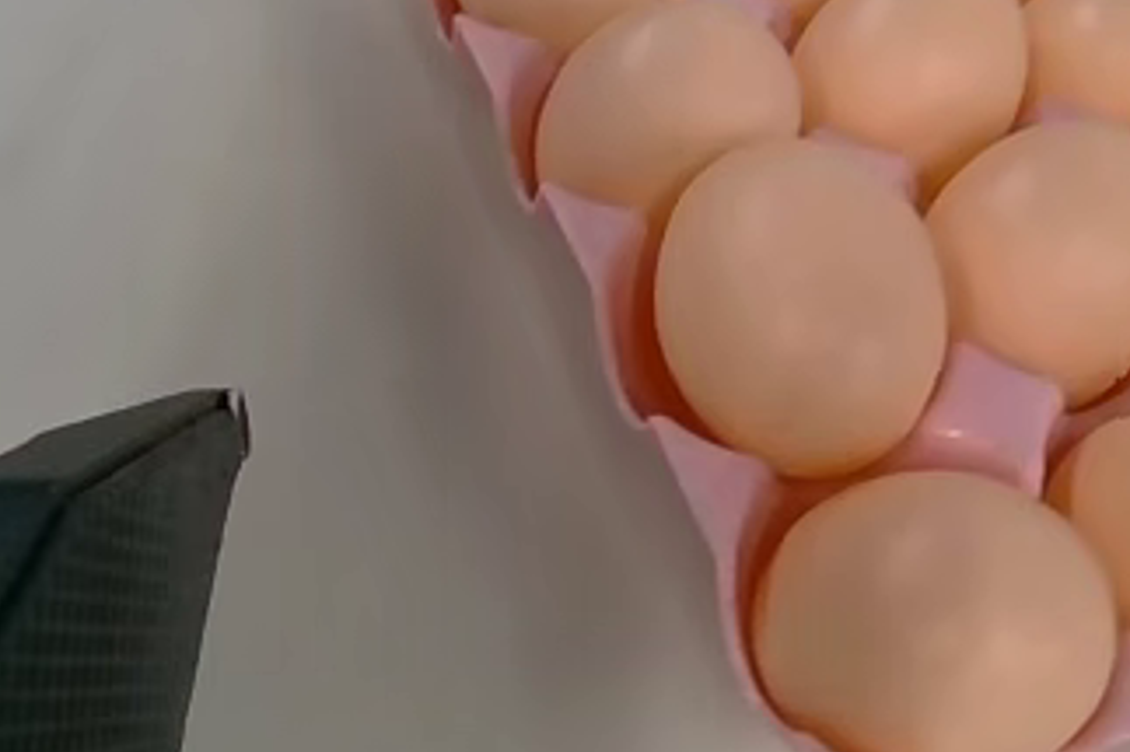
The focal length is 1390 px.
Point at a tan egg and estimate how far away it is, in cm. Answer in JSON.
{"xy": [932, 631], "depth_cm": 16.3}
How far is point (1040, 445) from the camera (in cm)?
19.3
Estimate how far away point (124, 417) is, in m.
0.09
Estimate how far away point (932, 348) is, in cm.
19.0
